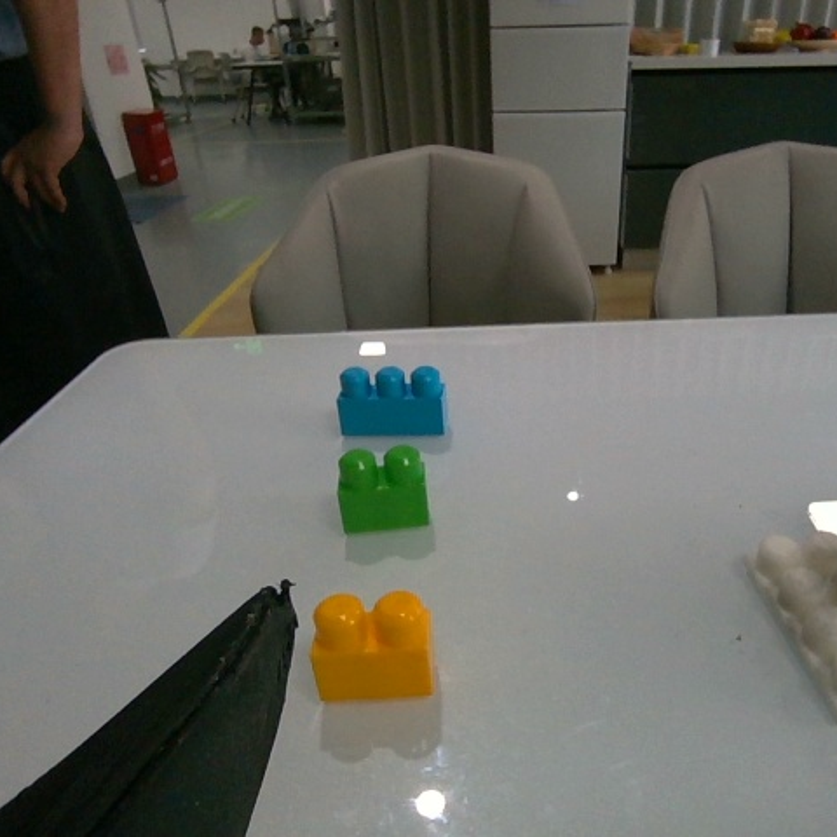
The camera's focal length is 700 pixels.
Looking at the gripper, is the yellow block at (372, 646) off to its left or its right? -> left
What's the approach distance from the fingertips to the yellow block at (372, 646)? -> 18.4 centimetres
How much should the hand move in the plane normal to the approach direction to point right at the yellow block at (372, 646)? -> left: 7.3 centimetres and down: 21.4 centimetres
